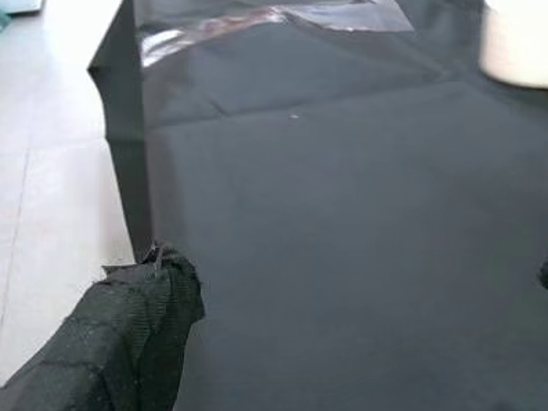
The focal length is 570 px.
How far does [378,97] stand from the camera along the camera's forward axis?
0.267 m

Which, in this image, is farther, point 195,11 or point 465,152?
point 195,11

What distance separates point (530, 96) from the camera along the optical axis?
259mm

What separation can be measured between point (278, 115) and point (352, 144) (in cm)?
4.2

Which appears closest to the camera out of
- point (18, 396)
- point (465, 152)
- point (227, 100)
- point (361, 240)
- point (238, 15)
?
point (18, 396)

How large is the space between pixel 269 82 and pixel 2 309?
114.2cm

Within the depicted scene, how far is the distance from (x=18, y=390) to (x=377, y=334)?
0.322 feet

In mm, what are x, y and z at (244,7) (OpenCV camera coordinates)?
(-21, -143, 417)

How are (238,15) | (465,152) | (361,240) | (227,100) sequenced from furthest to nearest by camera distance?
1. (238,15)
2. (227,100)
3. (465,152)
4. (361,240)

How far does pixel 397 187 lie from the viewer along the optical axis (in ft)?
0.659

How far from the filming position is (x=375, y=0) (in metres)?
0.396

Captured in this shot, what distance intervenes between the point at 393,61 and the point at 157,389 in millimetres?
258

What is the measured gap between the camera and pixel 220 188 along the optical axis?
0.681 feet

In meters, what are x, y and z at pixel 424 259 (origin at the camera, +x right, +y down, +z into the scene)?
(0.045, 0.016, 0.167)

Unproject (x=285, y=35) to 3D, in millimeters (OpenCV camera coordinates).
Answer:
(8, -103, 347)

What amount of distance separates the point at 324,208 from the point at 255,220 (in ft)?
0.078

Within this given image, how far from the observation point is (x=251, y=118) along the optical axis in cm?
25.5

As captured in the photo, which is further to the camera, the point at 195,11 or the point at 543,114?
the point at 195,11

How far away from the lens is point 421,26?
1.162 feet

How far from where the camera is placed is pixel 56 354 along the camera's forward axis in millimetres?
70

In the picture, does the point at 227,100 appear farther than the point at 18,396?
Yes

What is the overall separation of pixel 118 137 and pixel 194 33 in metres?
0.305

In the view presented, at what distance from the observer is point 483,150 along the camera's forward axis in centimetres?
21.8
